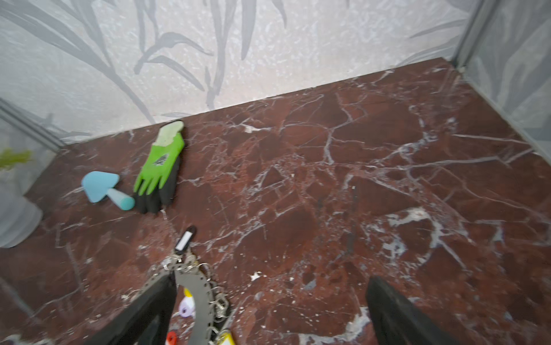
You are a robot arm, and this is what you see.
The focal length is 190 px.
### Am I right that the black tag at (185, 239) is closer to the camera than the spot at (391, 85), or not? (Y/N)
Y

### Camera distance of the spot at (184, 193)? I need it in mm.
396 mm

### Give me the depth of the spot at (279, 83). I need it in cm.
50.2 cm

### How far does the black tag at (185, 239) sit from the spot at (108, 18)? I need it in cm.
46.6 cm

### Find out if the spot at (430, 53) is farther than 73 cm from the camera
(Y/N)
N

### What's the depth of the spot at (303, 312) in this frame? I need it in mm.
238 mm

